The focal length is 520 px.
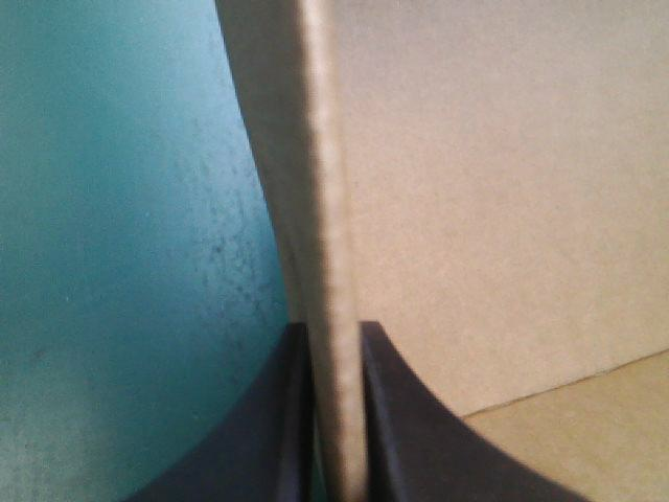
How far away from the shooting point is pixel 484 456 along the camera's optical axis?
66 mm

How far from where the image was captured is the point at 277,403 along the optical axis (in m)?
0.083

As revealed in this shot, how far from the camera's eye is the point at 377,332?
0.363ft

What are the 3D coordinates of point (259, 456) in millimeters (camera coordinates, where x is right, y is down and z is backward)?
(-9, 30, -68)

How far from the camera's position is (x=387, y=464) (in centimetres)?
6.7

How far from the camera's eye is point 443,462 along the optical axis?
0.065 m

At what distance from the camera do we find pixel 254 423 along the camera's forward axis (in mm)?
78

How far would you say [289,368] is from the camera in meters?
0.094

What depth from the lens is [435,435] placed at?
0.237 feet

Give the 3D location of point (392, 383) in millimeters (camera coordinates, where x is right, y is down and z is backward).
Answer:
(11, 27, -88)

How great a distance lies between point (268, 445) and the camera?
7.1 centimetres
